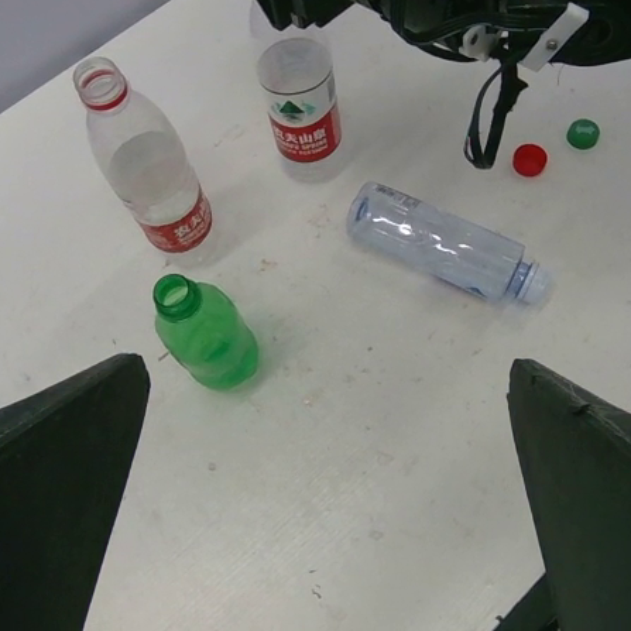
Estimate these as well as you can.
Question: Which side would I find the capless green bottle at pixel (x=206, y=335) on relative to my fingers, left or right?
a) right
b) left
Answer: b

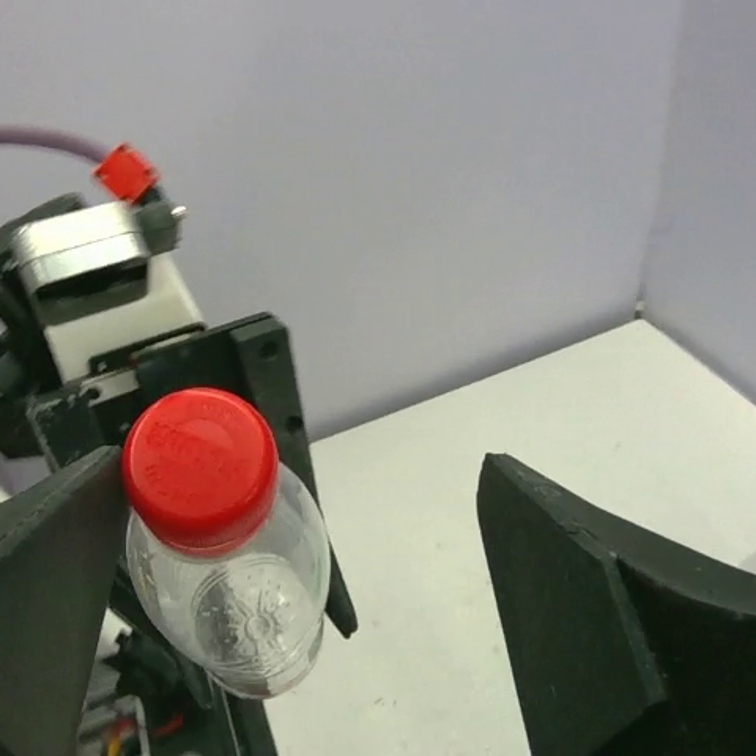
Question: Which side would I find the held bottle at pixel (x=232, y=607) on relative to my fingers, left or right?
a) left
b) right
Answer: a

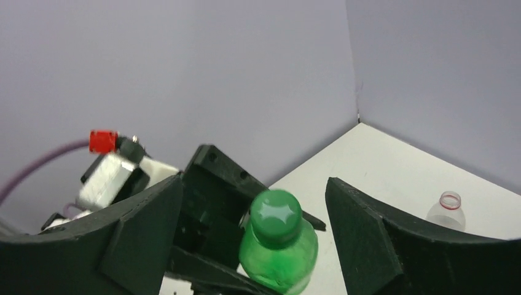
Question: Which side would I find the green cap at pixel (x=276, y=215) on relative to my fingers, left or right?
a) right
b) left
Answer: a

